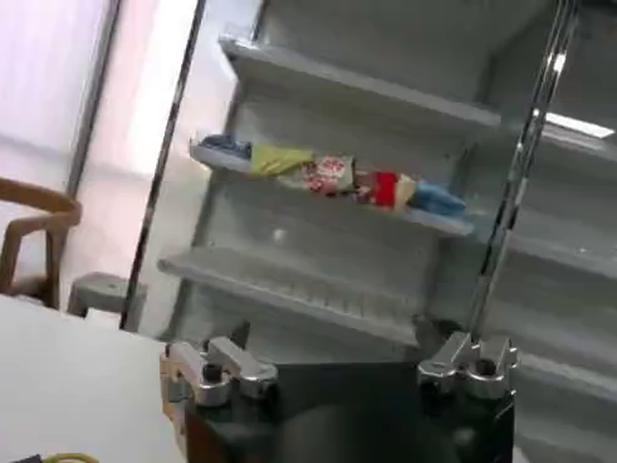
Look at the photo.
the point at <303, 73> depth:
128 centimeters.
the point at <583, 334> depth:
130 centimeters.
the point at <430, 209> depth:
126 centimeters.
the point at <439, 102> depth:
121 centimeters.
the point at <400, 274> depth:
159 centimeters.
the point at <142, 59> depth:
188 centimeters.
